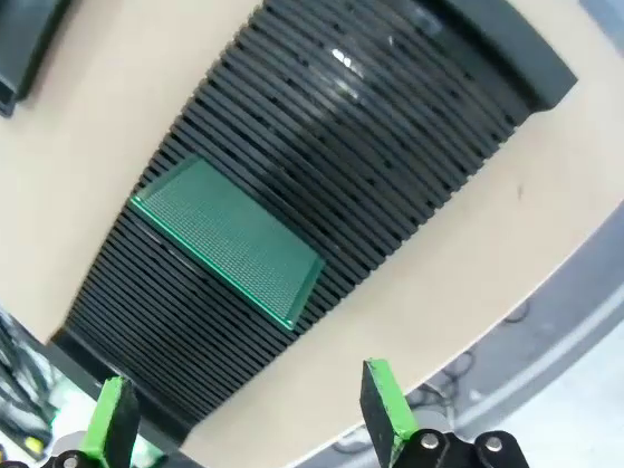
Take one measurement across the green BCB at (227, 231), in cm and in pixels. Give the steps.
Real size ~ 12.2 cm
Endpoints: (159, 176), (307, 297)
Size in the image = sqrt((307 - 159)**2 + (297 - 176)**2) = 191 px
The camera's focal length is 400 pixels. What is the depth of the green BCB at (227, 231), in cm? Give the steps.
Depth = focal length * real size / size in the image = 400 * 12.2 / 191 = 25.5 cm
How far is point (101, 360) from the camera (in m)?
0.39
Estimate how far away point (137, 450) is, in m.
0.70
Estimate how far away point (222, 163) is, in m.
0.28
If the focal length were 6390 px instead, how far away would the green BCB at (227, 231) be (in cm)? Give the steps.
Depth = focal length * real size / size in the image = 6390 * 12.2 / 191 = 408.2 cm
